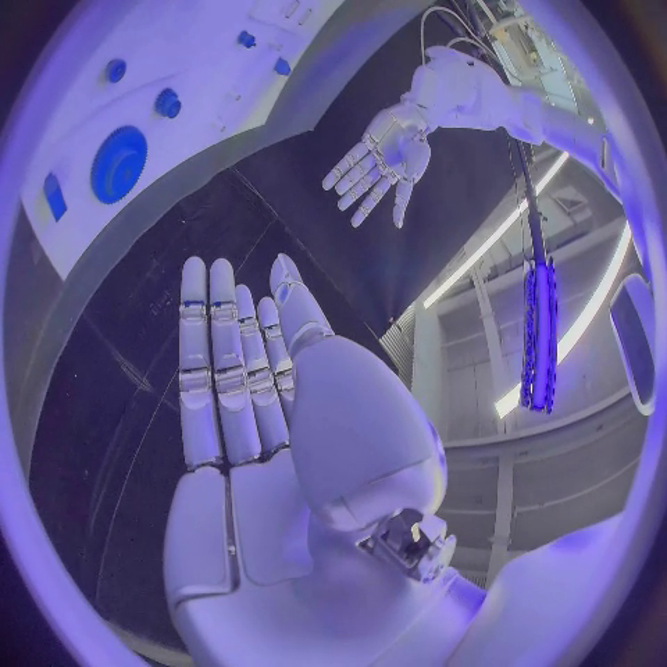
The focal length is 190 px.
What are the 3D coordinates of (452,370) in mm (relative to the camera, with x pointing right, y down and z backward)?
(2012, 479, -2603)

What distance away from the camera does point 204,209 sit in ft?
1.966

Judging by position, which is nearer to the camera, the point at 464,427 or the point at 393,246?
the point at 393,246

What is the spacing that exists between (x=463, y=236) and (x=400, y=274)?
20.17 inches

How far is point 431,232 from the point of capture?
1013 millimetres

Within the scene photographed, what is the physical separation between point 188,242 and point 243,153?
0.438m

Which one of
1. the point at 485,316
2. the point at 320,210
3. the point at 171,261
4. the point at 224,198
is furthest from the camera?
the point at 485,316

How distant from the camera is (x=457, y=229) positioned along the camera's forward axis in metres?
0.995

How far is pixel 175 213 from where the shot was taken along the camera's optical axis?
511 millimetres

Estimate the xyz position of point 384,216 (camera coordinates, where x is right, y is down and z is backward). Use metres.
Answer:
(0.320, -0.526, -0.945)

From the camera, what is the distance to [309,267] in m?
0.959

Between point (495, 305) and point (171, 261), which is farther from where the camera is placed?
point (495, 305)

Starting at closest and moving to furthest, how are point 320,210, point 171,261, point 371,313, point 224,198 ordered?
point 171,261 → point 224,198 → point 320,210 → point 371,313

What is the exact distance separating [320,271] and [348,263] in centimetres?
18.0

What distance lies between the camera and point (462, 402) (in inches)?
89.66

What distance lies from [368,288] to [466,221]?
30.66 inches

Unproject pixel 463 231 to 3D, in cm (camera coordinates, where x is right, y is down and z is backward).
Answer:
(92.0, -55.1, -99.8)

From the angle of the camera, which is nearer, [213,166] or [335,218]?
[213,166]

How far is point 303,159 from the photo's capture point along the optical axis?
0.726 metres

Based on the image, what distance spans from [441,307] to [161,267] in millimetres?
3491

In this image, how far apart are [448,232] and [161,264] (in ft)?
4.950

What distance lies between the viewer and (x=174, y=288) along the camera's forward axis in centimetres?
54.7

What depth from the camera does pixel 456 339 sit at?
2579 millimetres
